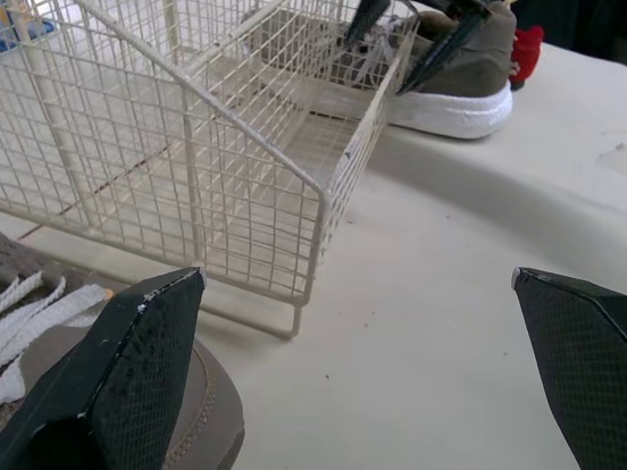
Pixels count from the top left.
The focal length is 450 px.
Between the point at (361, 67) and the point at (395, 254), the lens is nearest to the point at (395, 254).
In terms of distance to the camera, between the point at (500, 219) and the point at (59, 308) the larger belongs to the point at (500, 219).
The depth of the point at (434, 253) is twenty-eight centimetres.
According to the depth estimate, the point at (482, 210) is thirty-three centimetres from the camera.
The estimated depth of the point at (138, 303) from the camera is seven centimetres.
